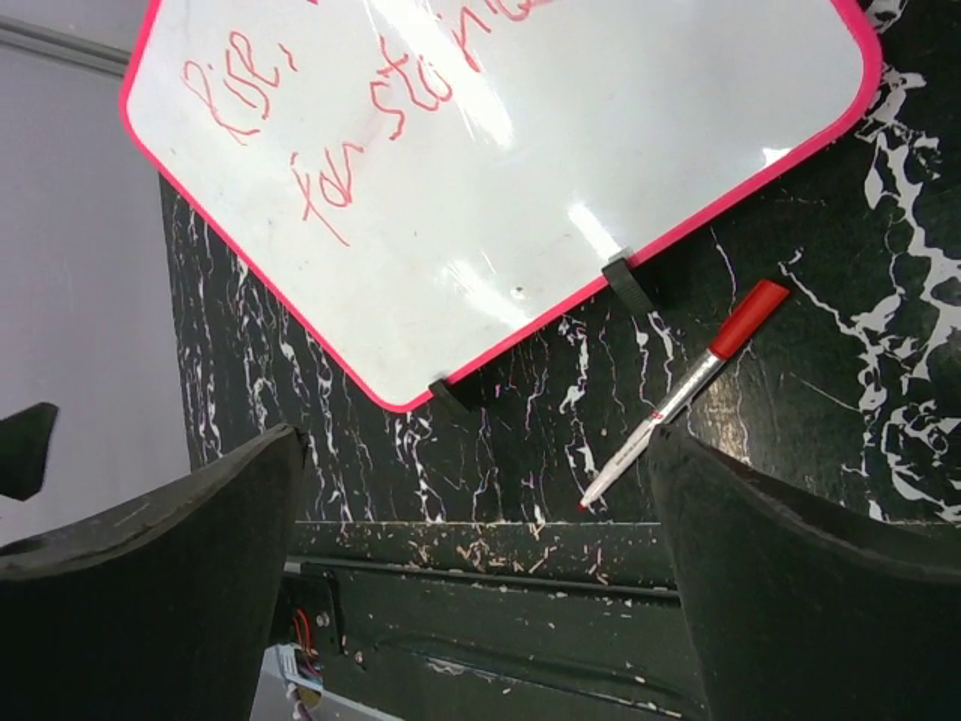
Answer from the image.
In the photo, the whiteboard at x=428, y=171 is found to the left of the gripper.
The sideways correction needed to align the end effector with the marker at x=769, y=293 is 0.133 m right.
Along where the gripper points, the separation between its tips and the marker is 0.118 m.
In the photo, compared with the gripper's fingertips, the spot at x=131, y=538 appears lower.
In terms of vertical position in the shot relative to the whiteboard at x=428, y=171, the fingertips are further down.
